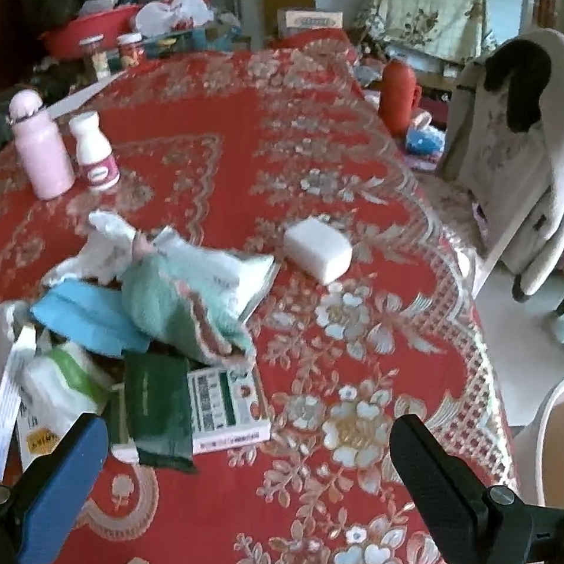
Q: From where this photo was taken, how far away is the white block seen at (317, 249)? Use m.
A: 0.31 m.
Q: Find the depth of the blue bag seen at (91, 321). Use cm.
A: 26 cm.
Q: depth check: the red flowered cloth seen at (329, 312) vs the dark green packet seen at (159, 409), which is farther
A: The red flowered cloth.
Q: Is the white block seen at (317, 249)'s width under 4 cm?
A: No.
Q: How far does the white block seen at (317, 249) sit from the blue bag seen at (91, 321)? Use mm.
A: 199 mm.
